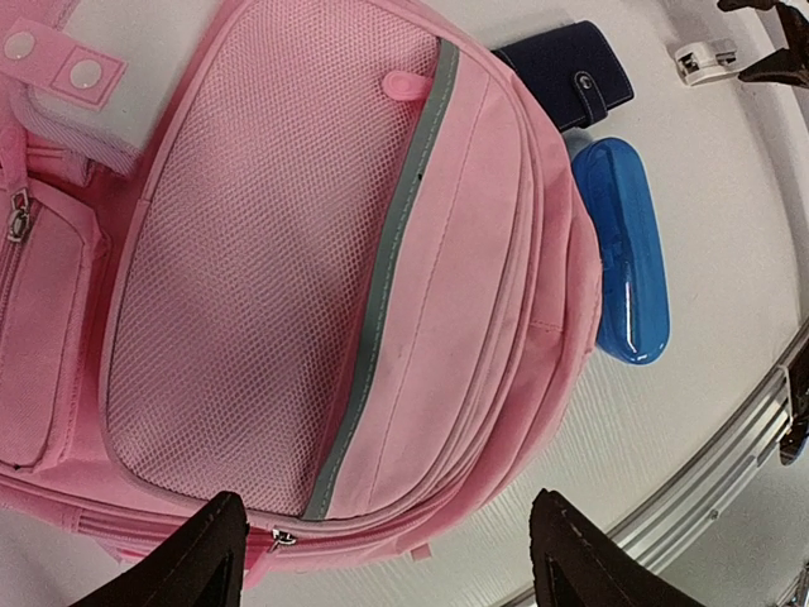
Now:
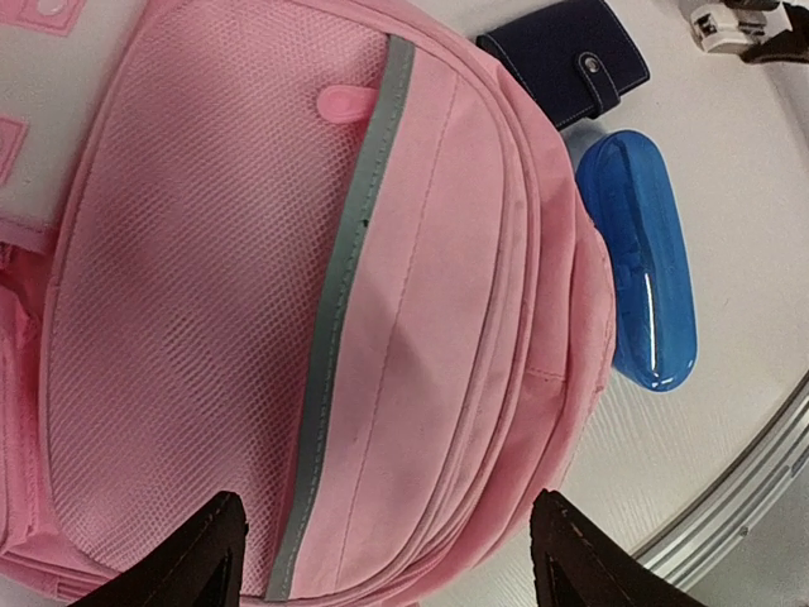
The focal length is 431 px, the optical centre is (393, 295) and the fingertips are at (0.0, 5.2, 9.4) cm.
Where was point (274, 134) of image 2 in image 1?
[346, 103]
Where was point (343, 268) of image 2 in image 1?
[400, 210]
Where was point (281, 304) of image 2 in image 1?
[342, 239]
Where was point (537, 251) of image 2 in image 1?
[541, 222]
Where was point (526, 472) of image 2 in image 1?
[530, 409]
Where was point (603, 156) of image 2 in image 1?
[592, 158]
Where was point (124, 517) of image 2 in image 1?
[177, 428]
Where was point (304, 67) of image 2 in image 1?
[371, 54]
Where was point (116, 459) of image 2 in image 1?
[178, 370]
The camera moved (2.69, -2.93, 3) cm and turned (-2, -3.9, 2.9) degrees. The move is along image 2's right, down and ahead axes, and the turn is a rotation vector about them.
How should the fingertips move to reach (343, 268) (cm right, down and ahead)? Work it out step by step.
In image 1: (400, 210)
Lens distortion: small
With the camera's turn undone = (400, 210) rotated by (2, 3.9, -2.9) degrees = (425, 193)
Shift in x = 425 - 343 = 82 px
Pixels from centre = 425 - 393 = 32 px
Depth = (focal length × move right - pixels from centre × move ahead) / shift = (431 × 2.69 - 32 × 3) / 82 = (1159.39 - 96) / 82 = 1063.39 / 82 = 13.0 cm
Right of the camera = (x - centre x) × depth / focal length = (343 - 393) × 13.0 / 431 = -1.5 cm
Down from the camera = (y - centre y) × depth / focal length = (268 - 295) × 13.0 / 431 = -0.8 cm
From the fingertips = (right, down, depth) - fingertips = (-1.5, -0.8, 13.0) - (0.0, 5.2, 9.4) = (-1.5, -6.0, 3.6) cm
Between the fingers? no
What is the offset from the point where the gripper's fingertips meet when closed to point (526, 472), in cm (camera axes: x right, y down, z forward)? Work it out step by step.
In image 1: (530, 409)
Lens distortion: too large to triangulate
Depth by eye ≈ 16.9 cm
Right of the camera ≈ 5.7 cm
Down from the camera ≈ 7.6 cm
From the fingertips = (right, down, depth) - fingertips = (5.7, 7.6, 16.9) - (0.0, 5.2, 9.4) = (5.7, 2.4, 7.5) cm
Between the fingers? no
